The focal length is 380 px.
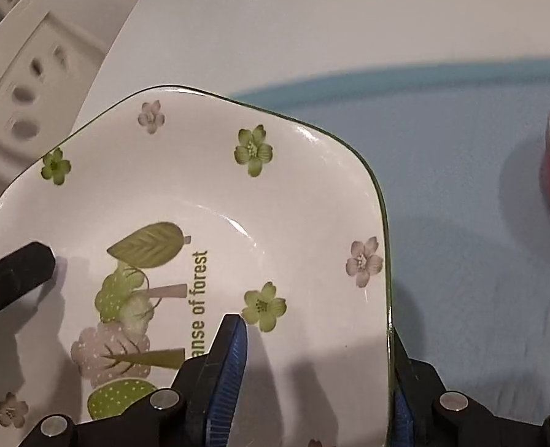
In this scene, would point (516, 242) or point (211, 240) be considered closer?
point (211, 240)

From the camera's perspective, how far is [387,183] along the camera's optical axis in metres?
0.254

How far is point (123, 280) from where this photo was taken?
146mm

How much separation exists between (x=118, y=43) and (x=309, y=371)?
58.9cm

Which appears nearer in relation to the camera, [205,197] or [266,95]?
[205,197]

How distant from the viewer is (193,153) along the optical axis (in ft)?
0.487

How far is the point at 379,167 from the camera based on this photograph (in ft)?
0.857

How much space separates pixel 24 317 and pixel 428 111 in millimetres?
297

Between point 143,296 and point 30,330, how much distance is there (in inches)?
2.27

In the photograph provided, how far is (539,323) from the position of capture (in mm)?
179

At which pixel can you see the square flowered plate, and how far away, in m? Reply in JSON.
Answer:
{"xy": [199, 250], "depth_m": 0.146}

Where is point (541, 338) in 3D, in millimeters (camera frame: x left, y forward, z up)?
(-157, 175, -69)

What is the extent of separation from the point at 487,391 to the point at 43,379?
0.226 m

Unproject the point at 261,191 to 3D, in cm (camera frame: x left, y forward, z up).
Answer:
(0.5, 14.0, 1.2)

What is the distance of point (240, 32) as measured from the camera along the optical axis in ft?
1.363

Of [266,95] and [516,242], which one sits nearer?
[516,242]

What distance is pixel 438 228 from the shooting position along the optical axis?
0.228 metres

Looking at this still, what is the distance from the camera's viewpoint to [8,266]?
0.122m
